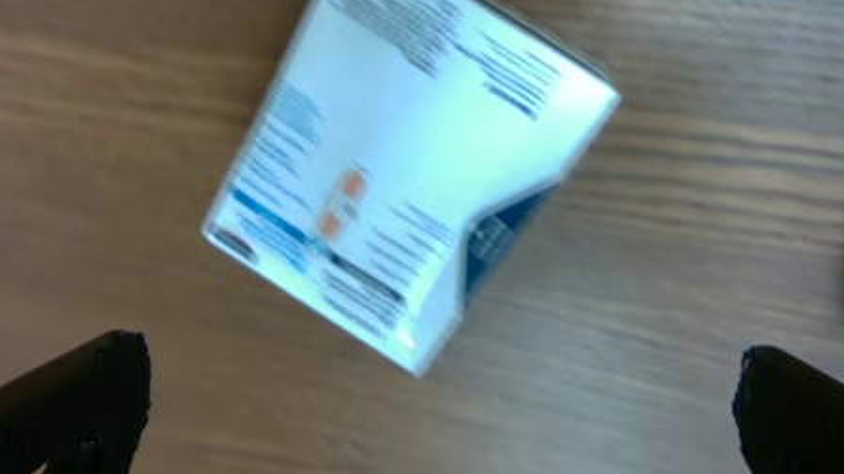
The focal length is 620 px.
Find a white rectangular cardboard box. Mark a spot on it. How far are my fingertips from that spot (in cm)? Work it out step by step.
Where the fingertips would meet: pixel (434, 368), depth ≈ 9.5 cm
White rectangular cardboard box: pixel (431, 116), depth ≈ 16.8 cm
Forward = object depth − fingertip depth = 16.8 − 9.5 = 7.3 cm
Right of the fingertips ≈ -0.2 cm
Down from the fingertips ≈ -4.3 cm
Distance = √(forward² + right² + down²) = √(7.3² + (-0.2)² + (-4.3)²) = 8.5 cm
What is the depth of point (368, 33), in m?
0.165
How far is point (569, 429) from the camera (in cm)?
22.7
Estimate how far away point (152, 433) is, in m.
0.280
